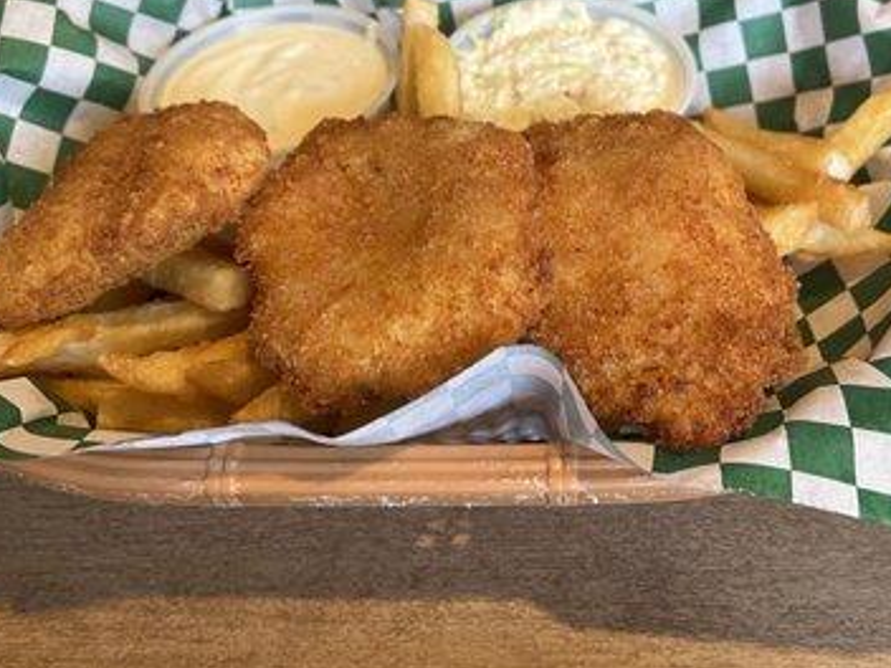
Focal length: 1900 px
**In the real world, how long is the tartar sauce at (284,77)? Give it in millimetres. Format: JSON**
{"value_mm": 66}

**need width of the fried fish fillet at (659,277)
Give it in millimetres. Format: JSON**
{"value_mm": 57}

